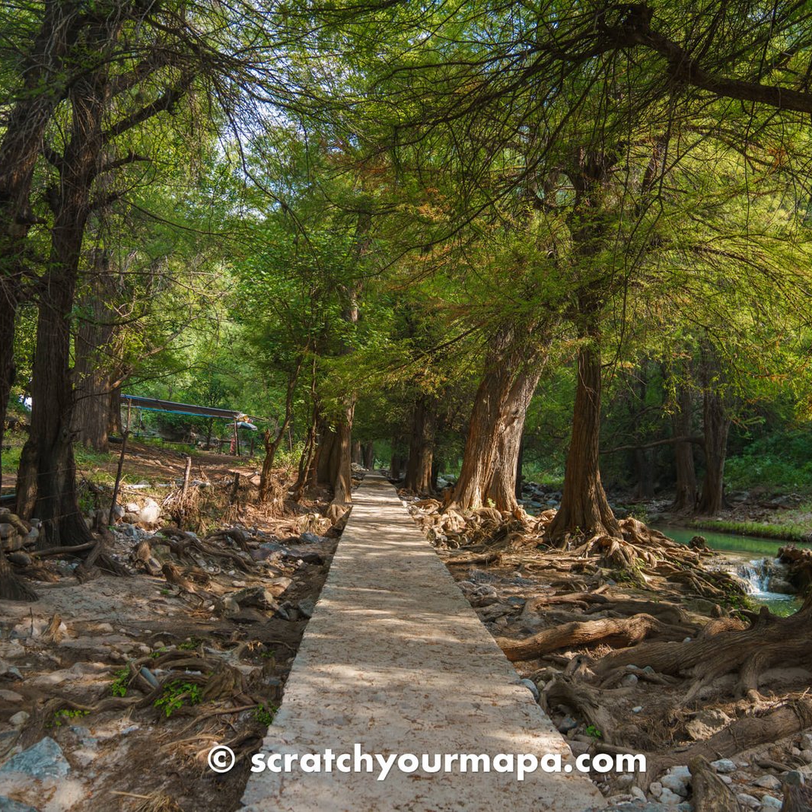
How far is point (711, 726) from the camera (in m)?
4.156
